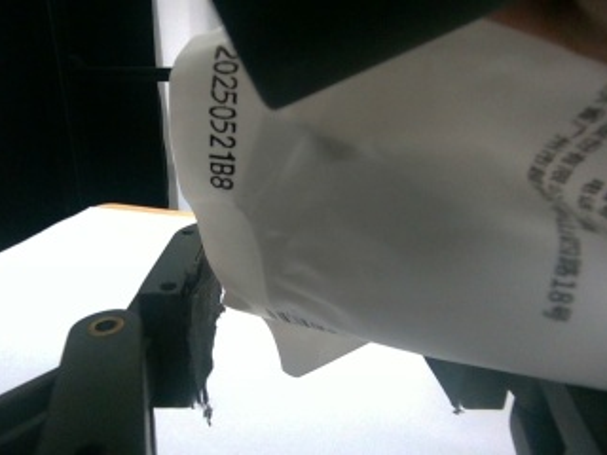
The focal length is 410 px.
Q1. Say whether the spot at [122, 162] sits closer to the lens than the white packet at pixel [444, 218] does. (Y/N)
A1. N.

Q2. Say whether the spot at [429, 213] sits closer to the lens than the spot at [109, 143] does. (Y/N)
A2. Y.

Q3. Say whether the spot at [183, 306] sits closer to the lens than the spot at [82, 57] does. (Y/N)
A3. Y.

Q4. The spot at [243, 133] to the white packet at pixel [444, 218], how far? Roughly is fine.
A4. Around 31 millimetres, point to point.

Q5. Work out how far the spot at [296, 173] is from the camera's viewpoint. Roughly is fine.
A5. The spot at [296, 173] sits about 61 millimetres away.

Q6. How far would I have to move to get from the spot at [429, 213] to the spot at [183, 306] in a straight line? Roughly is fine.
A6. Approximately 46 millimetres.

